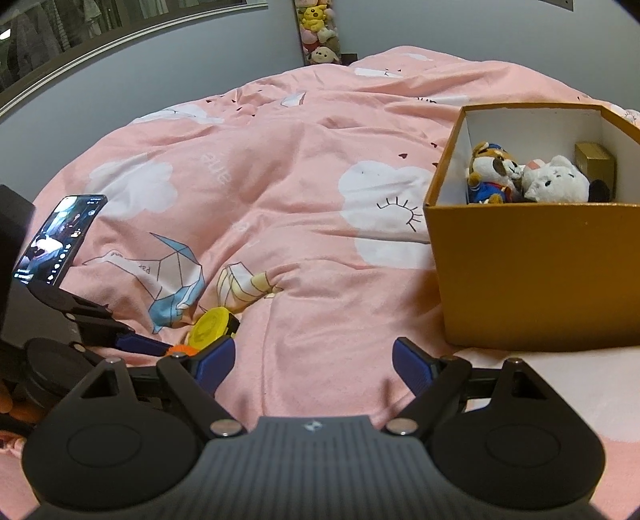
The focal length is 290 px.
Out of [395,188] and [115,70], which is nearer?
[395,188]

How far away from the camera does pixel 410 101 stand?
45.7 cm

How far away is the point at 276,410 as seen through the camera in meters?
0.17

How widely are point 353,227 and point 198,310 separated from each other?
0.586 ft

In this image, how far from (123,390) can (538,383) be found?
11.6cm

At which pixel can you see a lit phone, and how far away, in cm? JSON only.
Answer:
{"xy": [60, 236], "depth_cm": 22.6}

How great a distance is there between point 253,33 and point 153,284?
1850 millimetres

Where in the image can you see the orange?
(182, 348)

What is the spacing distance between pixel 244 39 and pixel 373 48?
91.2 centimetres

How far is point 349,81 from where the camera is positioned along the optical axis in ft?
1.84

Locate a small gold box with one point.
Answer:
[596, 160]

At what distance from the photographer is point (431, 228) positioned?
0.16 metres

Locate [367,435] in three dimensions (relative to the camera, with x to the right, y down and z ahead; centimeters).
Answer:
(1.0, 3.3, 5.2)

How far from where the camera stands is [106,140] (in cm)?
34.2

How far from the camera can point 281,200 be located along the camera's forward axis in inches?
13.97

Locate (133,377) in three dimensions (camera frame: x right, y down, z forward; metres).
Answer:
(-0.055, 0.033, 0.075)

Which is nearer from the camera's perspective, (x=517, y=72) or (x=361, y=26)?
(x=517, y=72)

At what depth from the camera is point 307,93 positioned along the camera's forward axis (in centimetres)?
49.0

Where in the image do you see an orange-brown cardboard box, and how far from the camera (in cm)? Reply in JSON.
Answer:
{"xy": [536, 272], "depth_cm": 13.2}

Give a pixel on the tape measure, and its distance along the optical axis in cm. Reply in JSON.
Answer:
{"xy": [210, 330], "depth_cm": 24.5}

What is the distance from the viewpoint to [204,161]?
12.46 inches

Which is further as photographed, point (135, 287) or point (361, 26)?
point (361, 26)
